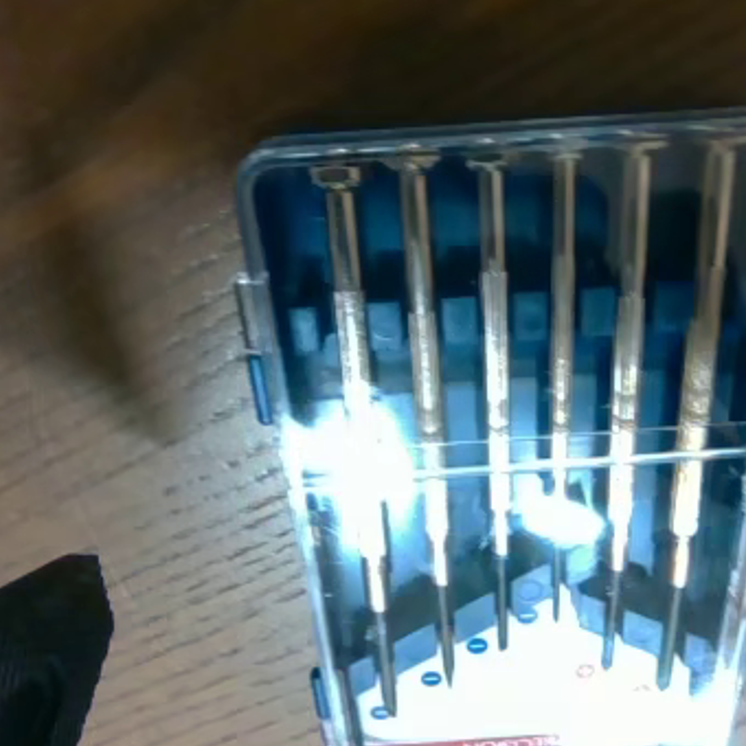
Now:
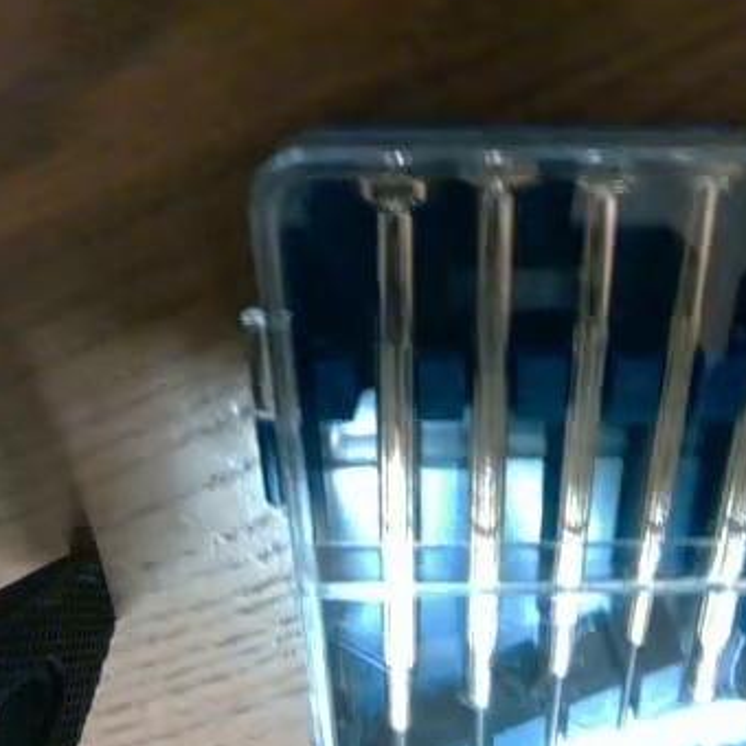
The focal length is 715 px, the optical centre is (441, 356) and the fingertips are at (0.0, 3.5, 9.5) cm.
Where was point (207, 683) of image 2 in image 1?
[221, 592]
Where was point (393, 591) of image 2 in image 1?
[361, 484]
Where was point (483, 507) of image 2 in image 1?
[427, 417]
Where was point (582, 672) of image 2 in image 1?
[520, 553]
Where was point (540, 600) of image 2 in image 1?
[475, 492]
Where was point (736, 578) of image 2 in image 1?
[628, 457]
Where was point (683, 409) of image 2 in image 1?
[571, 330]
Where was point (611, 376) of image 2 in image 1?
[512, 309]
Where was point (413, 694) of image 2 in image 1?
[386, 579]
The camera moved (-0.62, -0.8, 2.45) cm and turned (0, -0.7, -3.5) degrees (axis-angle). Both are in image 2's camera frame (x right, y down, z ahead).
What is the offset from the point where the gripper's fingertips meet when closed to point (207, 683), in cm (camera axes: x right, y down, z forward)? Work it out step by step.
In image 1: (221, 592)
Lens distortion: small
Without the rotation = (221, 592) rotated by (0, 0.7, 3.5) degrees = (217, 578)
Shift in y = 578 − 683 = -105 px
Pixels from centre = 578 − 356 = 222 px
Depth = (focal length × move down − pixels from centre × move ahead) ÷ shift = (715 × (-0.8) − 222 × 2.45) ÷ (-105) = (-572 − 543.9) ÷ (-105) = -1115.9 ÷ (-105) = 10.6 cm
Right of the camera = (x − centre x) × depth ÷ focal length = (207 − 441) × 10.6 ÷ 715 = -3.5 cm
Down from the camera = (y − centre y) × depth ÷ focal length = (683 − 356) × 10.6 ÷ 715 = 4.8 cm
Offset = (right, down, depth) − fingertips = (-3.5, 4.8, 10.6) − (0.0, 3.5, 9.5) = (-3.5, 1.3, 1.1) cm
If I closed now, would that point be between the fingertips? no
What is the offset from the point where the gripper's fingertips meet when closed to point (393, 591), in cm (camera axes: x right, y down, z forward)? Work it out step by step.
In image 1: (361, 484)
Lens distortion: small
Without the rotation = (361, 484) rotated by (0, 0.7, 3.5) degrees = (362, 479)
Shift in y = 479 − 591 = -112 px
Pixels from centre = 479 − 356 = 123 px
Depth = (focal length × move down − pixels from centre × move ahead) ÷ shift = (715 × (-0.8) − 123 × 2.45) ÷ (-112) = (-572 − 301.35) ÷ (-112) = -873.35 ÷ (-112) = 7.8 cm
Right of the camera = (x − centre x) × depth ÷ focal length = (393 − 441) × 7.8 ÷ 715 = -0.5 cm
Down from the camera = (y − centre y) × depth ÷ focal length = (591 − 356) × 7.8 ÷ 715 = 2.6 cm
Offset = (right, down, depth) − fingertips = (-0.5, 2.6, 7.8) − (0.0, 3.5, 9.5) = (-0.5, -0.9, -1.7) cm
If I closed now, would that point be between the fingertips? maybe
